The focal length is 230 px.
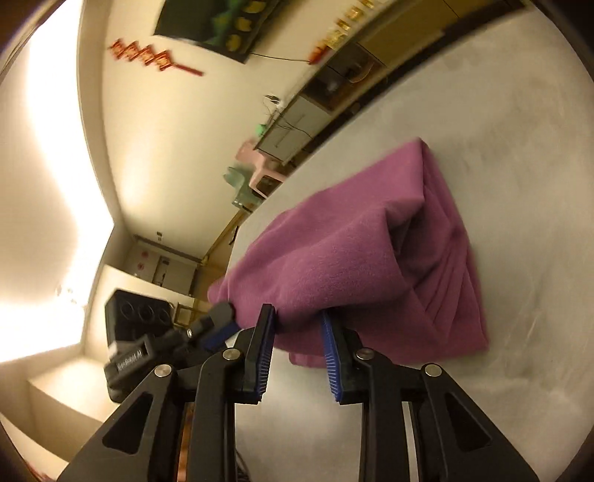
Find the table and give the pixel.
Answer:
(519,129)

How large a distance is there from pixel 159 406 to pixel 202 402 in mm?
14

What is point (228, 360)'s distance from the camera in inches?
2.65

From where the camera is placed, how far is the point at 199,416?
0.043 m

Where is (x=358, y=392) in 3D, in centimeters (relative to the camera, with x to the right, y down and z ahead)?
(1.9, 4.2, 5.9)

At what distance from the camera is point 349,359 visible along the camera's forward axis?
71 mm

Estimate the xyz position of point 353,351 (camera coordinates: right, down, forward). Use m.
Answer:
(0.020, 0.035, 0.075)

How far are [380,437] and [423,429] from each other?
0.060 ft

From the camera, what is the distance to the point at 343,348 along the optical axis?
7.6cm

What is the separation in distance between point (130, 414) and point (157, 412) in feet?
0.033

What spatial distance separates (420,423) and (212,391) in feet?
0.202

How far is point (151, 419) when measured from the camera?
0.039 meters

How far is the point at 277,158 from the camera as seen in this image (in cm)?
181.3

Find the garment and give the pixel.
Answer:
[352, 252]

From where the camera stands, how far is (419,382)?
0.058 meters

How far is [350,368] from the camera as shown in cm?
6.7
